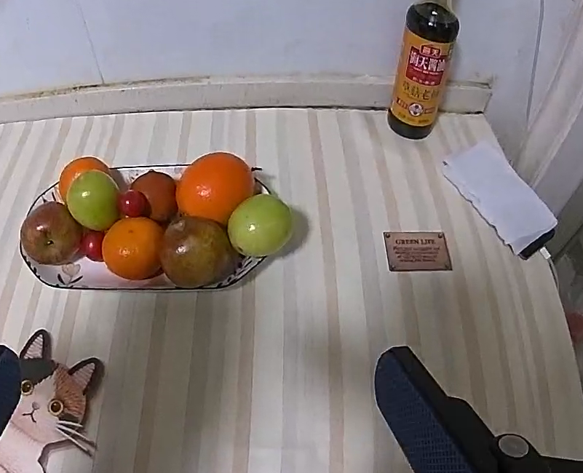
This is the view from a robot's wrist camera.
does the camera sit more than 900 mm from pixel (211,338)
No

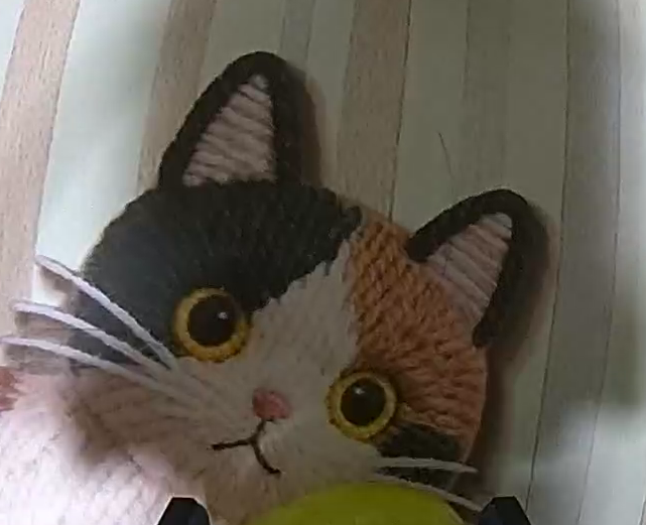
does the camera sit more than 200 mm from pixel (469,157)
No

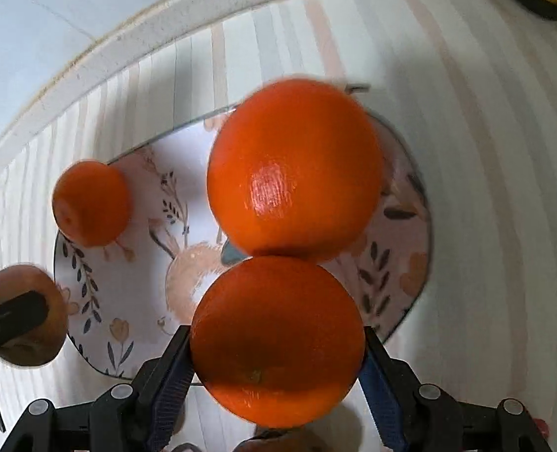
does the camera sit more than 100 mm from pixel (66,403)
Yes

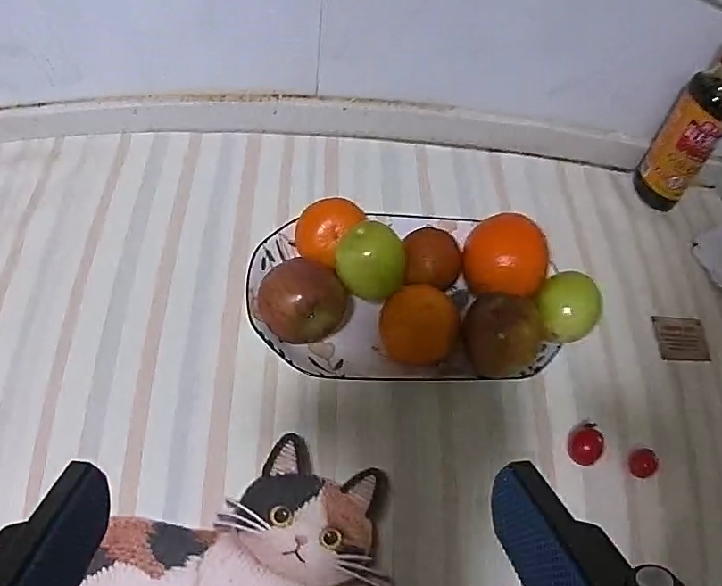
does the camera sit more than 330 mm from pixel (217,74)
Yes

